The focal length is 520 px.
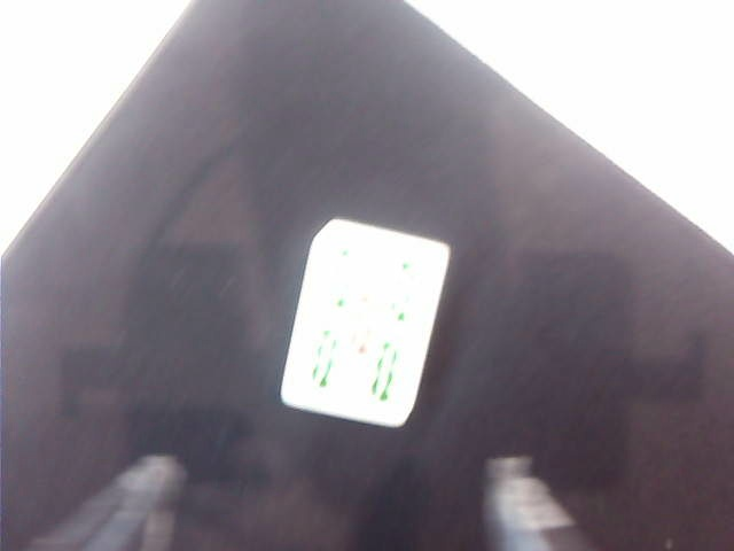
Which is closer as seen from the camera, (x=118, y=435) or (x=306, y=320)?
(x=306, y=320)

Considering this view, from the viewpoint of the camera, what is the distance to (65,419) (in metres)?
0.153

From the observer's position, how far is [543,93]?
0.153 m

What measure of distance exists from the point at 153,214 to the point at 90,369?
49mm

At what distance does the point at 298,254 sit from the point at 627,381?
101 mm

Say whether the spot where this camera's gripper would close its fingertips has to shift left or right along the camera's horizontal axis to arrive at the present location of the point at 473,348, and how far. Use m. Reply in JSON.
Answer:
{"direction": "right", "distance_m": 0.037}

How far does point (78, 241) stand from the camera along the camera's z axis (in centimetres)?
15.4

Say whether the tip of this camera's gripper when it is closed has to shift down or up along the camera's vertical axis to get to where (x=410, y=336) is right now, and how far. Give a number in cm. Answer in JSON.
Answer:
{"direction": "up", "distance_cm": 2.3}

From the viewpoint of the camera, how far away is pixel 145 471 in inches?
6.01

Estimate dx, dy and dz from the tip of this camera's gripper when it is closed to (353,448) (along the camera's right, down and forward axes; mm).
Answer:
(3, 12, 56)

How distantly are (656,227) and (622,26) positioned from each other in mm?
60

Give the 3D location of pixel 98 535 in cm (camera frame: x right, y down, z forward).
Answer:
(-4.2, 3.9, 7.8)

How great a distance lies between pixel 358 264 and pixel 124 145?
0.268 feet

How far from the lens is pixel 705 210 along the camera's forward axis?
15.2 centimetres

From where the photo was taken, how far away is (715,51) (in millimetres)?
153

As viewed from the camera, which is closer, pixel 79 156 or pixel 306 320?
pixel 306 320

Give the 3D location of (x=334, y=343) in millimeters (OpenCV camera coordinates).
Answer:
(-11, 17, 130)

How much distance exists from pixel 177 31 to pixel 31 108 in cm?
5.0

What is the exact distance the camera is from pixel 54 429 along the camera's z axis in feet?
0.503

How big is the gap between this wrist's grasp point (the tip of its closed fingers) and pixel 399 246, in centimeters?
5.9

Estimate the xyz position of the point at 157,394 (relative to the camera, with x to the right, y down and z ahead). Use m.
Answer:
(-0.064, 0.034, 0.153)

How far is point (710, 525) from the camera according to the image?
0.489 ft

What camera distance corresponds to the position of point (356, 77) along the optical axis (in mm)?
152
